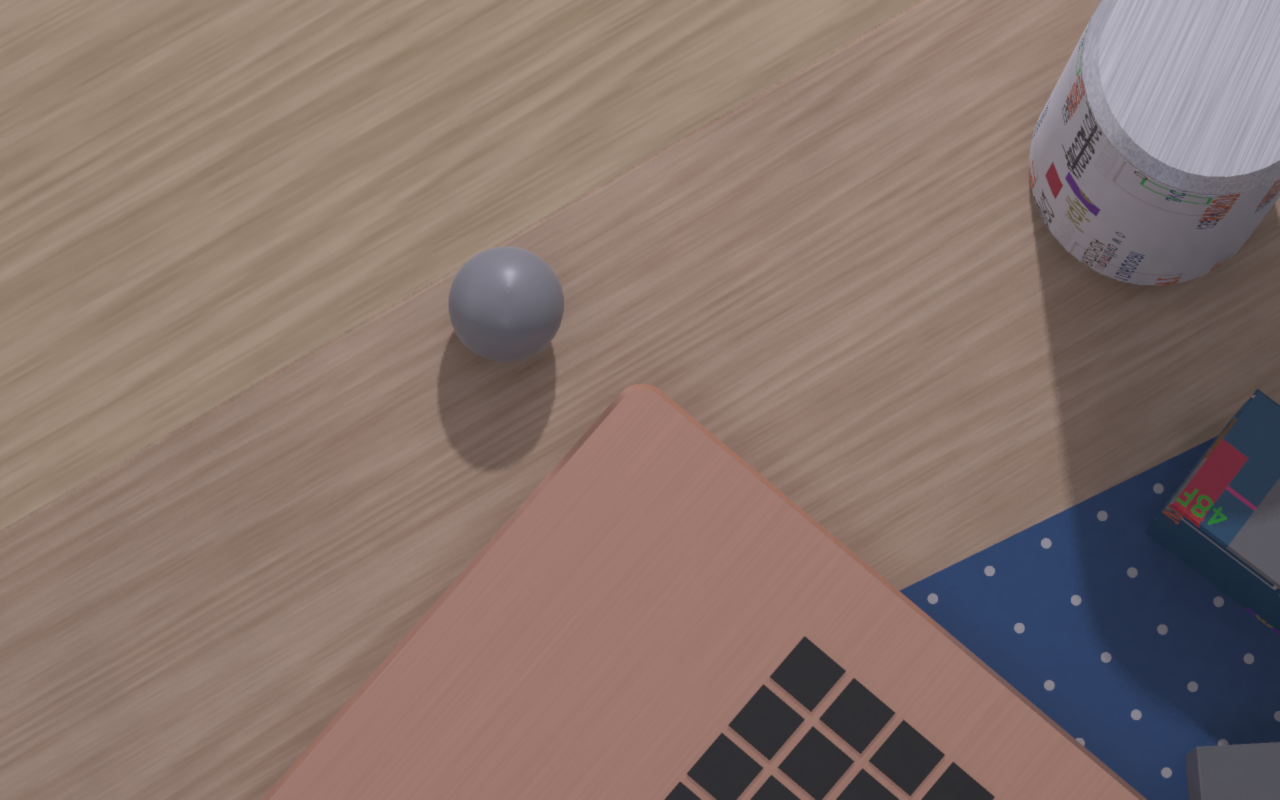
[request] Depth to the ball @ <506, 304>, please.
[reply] About 1.30 m
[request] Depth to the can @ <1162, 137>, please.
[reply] About 1.24 m
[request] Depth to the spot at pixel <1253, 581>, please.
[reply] About 1.29 m
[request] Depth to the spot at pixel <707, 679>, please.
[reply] About 1.30 m
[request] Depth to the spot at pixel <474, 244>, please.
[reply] About 2.13 m
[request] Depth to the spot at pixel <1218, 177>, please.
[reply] About 1.24 m
